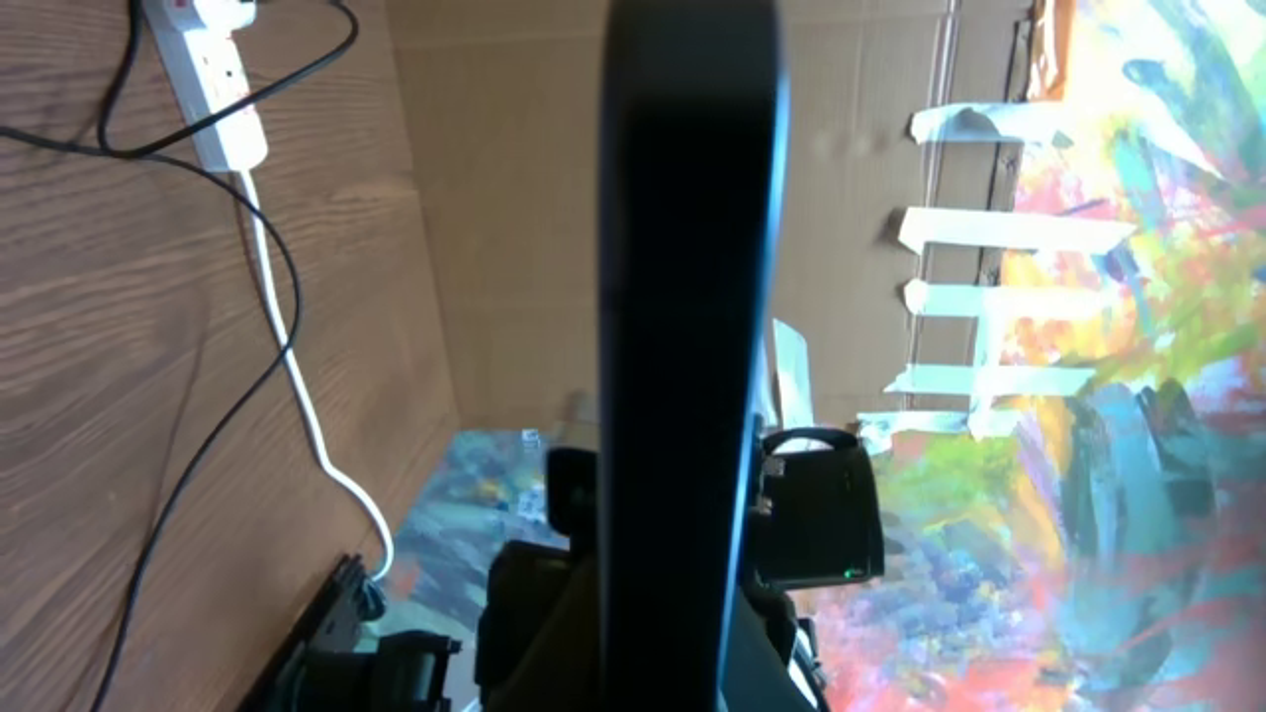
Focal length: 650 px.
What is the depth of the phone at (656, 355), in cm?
4.9
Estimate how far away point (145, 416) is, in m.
0.444
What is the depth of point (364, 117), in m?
0.779
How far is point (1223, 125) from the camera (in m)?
0.879
